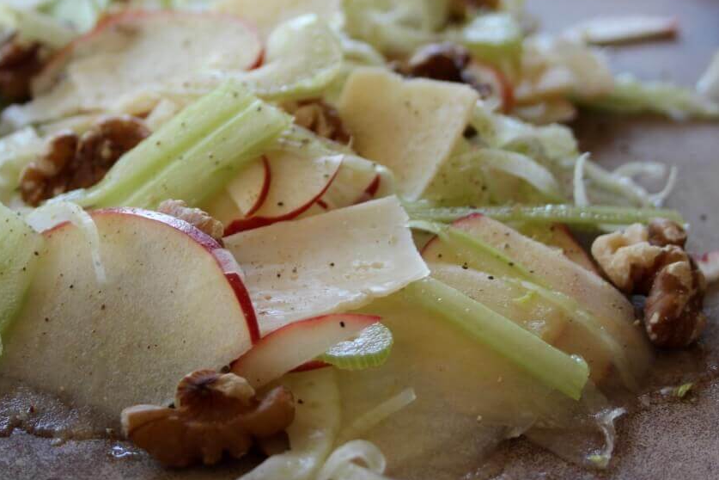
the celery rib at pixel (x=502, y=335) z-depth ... 27 cm
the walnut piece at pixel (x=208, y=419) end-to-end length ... 3 cm
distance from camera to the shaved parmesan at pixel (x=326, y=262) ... 28 cm
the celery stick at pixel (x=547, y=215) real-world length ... 6 cm
